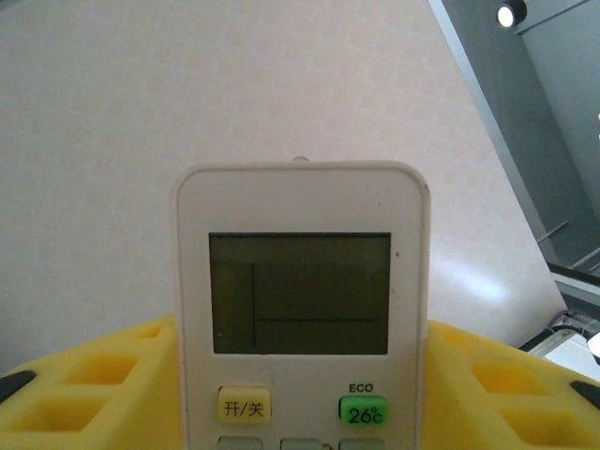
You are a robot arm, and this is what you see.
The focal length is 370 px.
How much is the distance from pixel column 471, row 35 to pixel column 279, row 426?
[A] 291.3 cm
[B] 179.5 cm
[A]
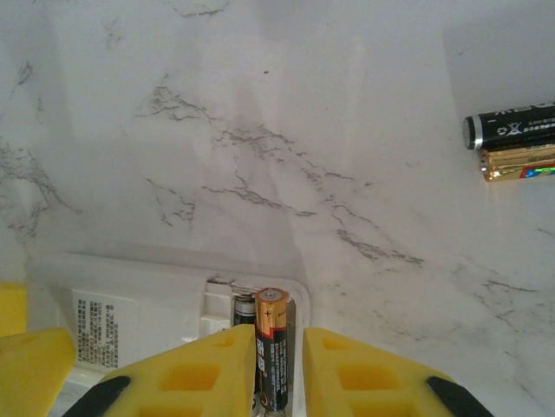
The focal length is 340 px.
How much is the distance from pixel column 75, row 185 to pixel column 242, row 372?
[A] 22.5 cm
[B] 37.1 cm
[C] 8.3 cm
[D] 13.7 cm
[D]
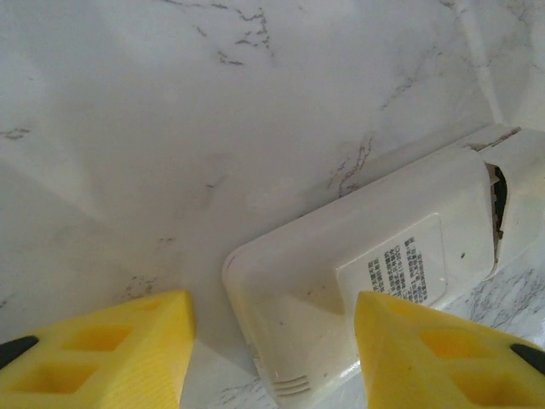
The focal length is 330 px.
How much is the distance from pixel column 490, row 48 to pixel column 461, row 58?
1.7 cm
